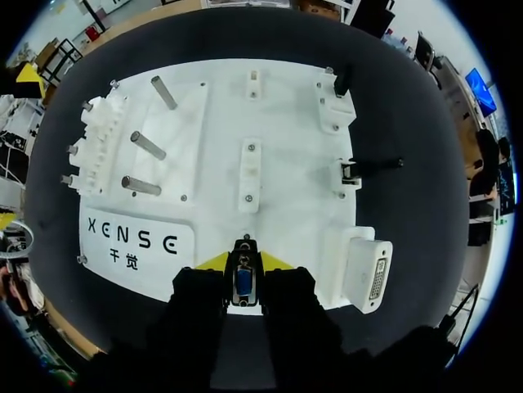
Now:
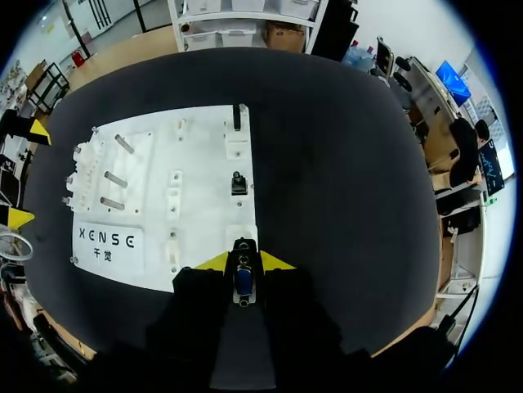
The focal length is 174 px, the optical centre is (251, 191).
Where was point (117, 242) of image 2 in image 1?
[147, 244]
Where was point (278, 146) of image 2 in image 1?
[371, 127]
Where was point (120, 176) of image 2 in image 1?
[155, 142]
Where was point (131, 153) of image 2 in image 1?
[174, 109]
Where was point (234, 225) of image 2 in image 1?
[335, 226]
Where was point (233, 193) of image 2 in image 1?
[342, 181]
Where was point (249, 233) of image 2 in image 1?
[349, 235]
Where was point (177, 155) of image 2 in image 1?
[250, 117]
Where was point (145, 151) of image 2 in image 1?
[197, 107]
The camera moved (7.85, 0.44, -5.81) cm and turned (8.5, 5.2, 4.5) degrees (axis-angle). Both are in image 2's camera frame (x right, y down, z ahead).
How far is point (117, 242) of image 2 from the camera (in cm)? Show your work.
In image 1: (147, 244)
Lens distortion: too large to triangulate
Depth: about 16.8 cm
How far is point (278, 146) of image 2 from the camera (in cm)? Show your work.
In image 1: (371, 127)
Lens distortion: too large to triangulate
Depth: about 22.8 cm
